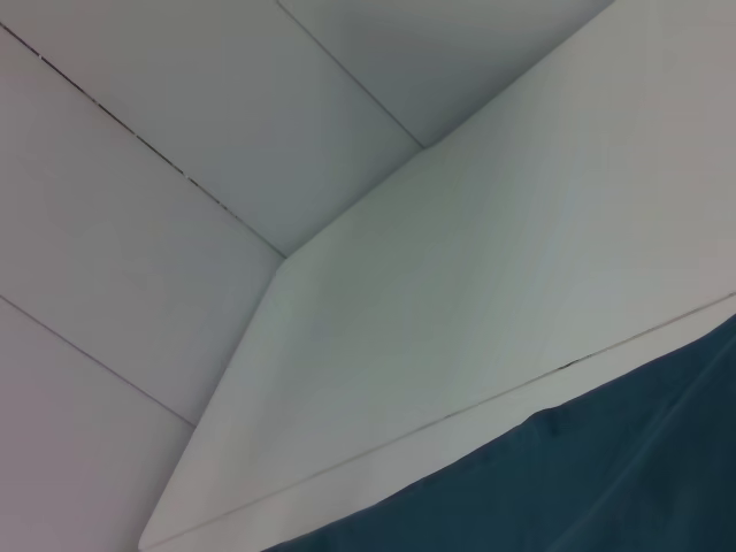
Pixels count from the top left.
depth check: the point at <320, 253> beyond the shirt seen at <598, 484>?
Yep.
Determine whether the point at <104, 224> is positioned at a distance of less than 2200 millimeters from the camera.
Yep.
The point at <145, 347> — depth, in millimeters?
1034 millimeters.
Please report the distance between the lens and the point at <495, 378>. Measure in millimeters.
527 millimeters.
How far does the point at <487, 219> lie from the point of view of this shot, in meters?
0.720 meters.
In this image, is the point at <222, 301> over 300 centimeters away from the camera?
Nope.
